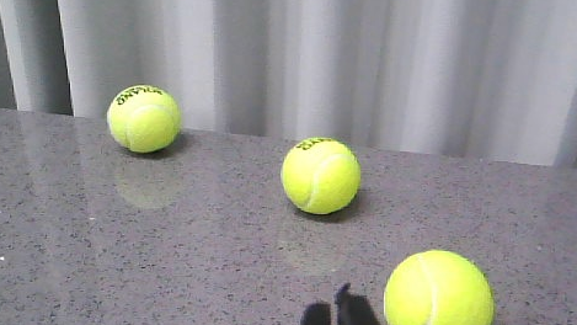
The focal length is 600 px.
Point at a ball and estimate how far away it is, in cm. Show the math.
Pixel: (438, 304)
Opposite edges: (384, 304), (493, 304)
Apparent span = 493 - 384 = 109 px
Actual span ≈ 6.6 cm
Depth = focal length * actual span / apparent span = 600 * 6.6 / 109 = 36.3 cm
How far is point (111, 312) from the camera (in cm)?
40.3
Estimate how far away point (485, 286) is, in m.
0.372
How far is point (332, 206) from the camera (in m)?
0.511
